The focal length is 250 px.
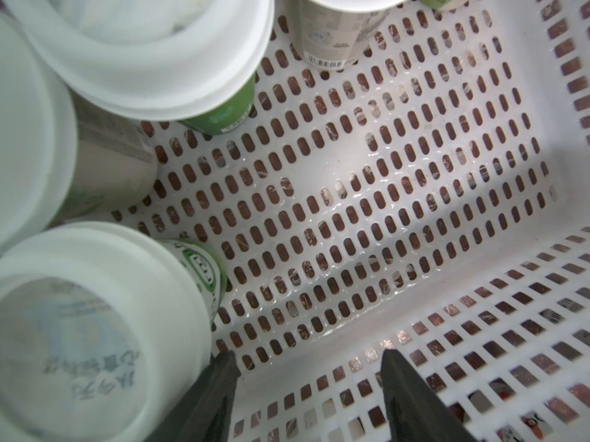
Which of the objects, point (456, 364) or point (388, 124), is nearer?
point (456, 364)

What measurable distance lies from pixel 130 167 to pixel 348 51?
0.385 ft

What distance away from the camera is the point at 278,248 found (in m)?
0.153

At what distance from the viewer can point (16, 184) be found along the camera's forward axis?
0.241ft

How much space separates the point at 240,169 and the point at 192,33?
84 millimetres

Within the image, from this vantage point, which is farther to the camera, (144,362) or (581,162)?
(581,162)

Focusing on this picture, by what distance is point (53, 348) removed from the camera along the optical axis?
0.270 feet

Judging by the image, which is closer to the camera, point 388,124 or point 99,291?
point 99,291

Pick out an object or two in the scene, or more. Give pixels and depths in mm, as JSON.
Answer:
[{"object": "single cup", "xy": [82, 336], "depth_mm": 82}]

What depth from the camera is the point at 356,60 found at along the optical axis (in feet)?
0.463

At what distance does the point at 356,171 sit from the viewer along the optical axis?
149mm

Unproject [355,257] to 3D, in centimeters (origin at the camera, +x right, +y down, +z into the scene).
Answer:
(3.8, 2.1, 15.2)

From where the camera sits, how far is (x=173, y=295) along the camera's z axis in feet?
0.252

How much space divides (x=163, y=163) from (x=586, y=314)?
223 mm

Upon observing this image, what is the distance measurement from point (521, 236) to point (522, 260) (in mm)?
18

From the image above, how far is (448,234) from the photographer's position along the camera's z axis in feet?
0.498

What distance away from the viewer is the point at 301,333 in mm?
156

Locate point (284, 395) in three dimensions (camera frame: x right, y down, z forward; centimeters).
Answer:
(-0.6, 9.5, 14.5)
